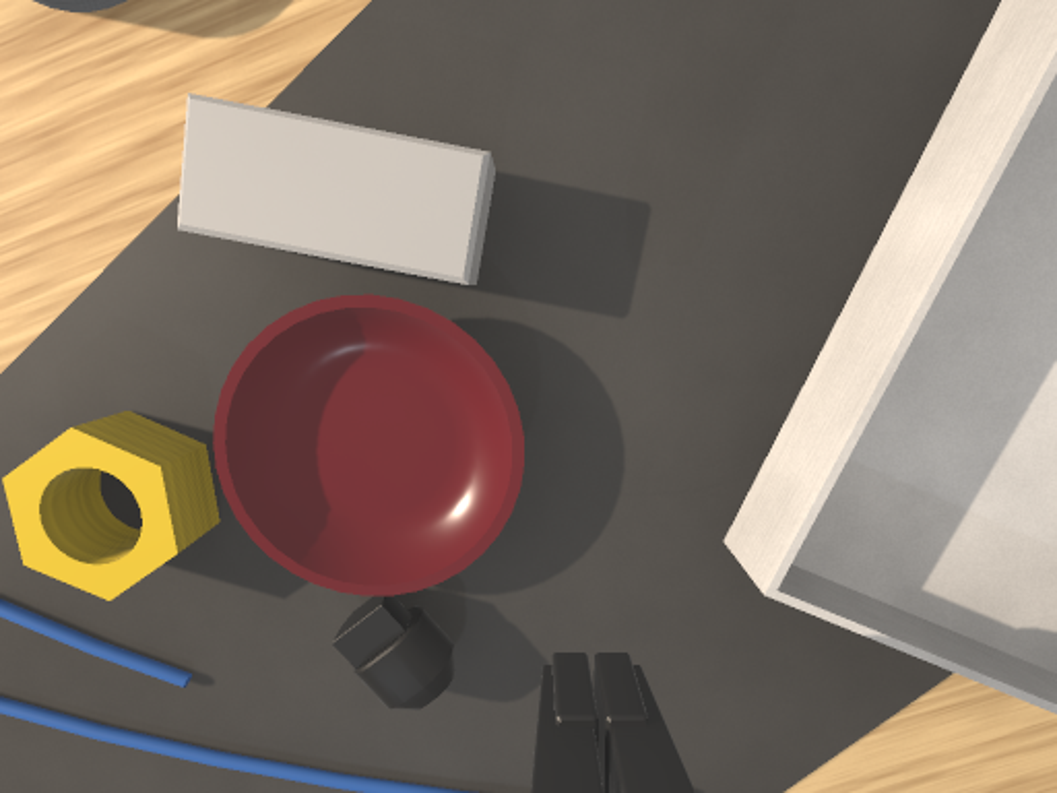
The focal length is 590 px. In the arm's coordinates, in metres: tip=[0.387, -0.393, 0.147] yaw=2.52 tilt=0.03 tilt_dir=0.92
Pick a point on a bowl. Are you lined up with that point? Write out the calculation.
Bowl: pixel (368, 445)
Spot straight below the gripper: (567, 537)
Offset right in the picture ≈ -0.054 m
Offset up in the picture ≈ 0.028 m
Picture right, in the arm's axes = (cos(yaw), sin(yaw)) = (cos(2.52), sin(2.52)) = (-0.813, 0.582)
Picture up, in the arm's axes = (-sin(yaw), cos(yaw)) = (-0.582, -0.813)
Move = offset right * picture right + offset up * picture up = -0.054 * (-0.813, 0.582) + 0.028 * (-0.582, -0.813) = (0.028, -0.054) m
Target = tip + move = (0.387, -0.393) + (0.028, -0.054) = (0.415, -0.447) m
Length of the move = sqrt(0.028^2 + (-0.054)^2) = 0.061 m
Lined up (within 0.02 m)? 0.061 >= 0.02, so no
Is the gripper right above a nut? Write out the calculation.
Nut: pixel (79, 513)
Spot straight below the gripper: (567, 537)
Offset right in the picture ≈ -0.129 m
Offset up in the picture ≈ 0.010 m
Picture right, in the arm's axes = (cos(yaw), sin(yaw)) = (cos(2.52), sin(2.52)) = (-0.813, 0.582)
Picture up, in the arm's axes = (-sin(yaw), cos(yaw)) = (-0.582, -0.813)
Move = offset right * picture right + offset up * picture up = -0.129 * (-0.813, 0.582) + 0.010 * (-0.582, -0.813) = (0.099, -0.083) m
Target = tip + move = (0.387, -0.393) + (0.099, -0.083) = (0.486, -0.476) m
Length of the move = sqrt(0.099^2 + (-0.083)^2) = 0.129 m
Lined up (within 0.02 m)? 0.129 >= 0.02, so no
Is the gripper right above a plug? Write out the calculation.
Plug: pixel (397, 653)
Spot straight below the gripper: (567, 537)
Offset right in the picture ≈ -0.045 m
Offset up in the picture ≈ -0.023 m
Picture right, in the arm's axes = (cos(yaw), sin(yaw)) = (cos(2.52), sin(2.52)) = (-0.813, 0.582)
Picture up, in the arm's axes = (-sin(yaw), cos(yaw)) = (-0.582, -0.813)
Move = offset right * picture right + offset up * picture up = -0.045 * (-0.813, 0.582) + (-0.023) * (-0.582, -0.813) = (0.050, -0.007) m
Target = tip + move = (0.387, -0.393) + (0.050, -0.007) = (0.437, -0.400) m
Length of the move = sqrt(0.050^2 + (-0.007)^2) = 0.050 m
Lined up (within 0.02 m)? 0.050 >= 0.02, so no
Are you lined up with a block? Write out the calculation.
Block: pixel (333, 191)
Spot straight below the gripper: (567, 537)
Offset right in the picture ≈ -0.054 m
Offset up in the picture ≈ 0.089 m
Picture right, in the arm's axes = (cos(yaw), sin(yaw)) = (cos(2.52), sin(2.52)) = (-0.813, 0.582)
Picture up, in the arm's axes = (-sin(yaw), cos(yaw)) = (-0.582, -0.813)
Move = offset right * picture right + offset up * picture up = -0.054 * (-0.813, 0.582) + 0.089 * (-0.582, -0.813) = (-0.008, -0.104) m
Target = tip + move = (0.387, -0.393) + (-0.008, -0.104) = (0.379, -0.497) m
Length of the move = sqrt((-0.008)^2 + (-0.104)^2) = 0.104 m
Lined up (within 0.02 m)? 0.104 >= 0.02, so no
